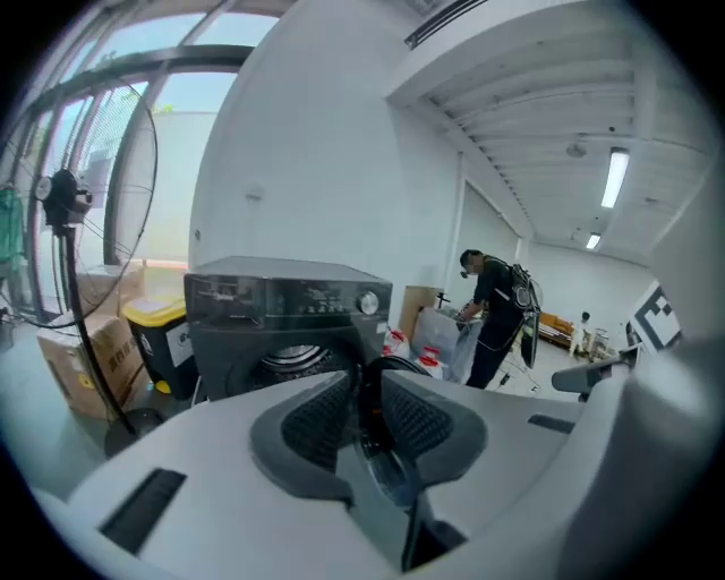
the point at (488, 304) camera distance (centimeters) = 124.8
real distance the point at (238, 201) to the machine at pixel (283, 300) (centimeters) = 89.0
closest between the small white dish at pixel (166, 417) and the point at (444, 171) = can't see any small white dish
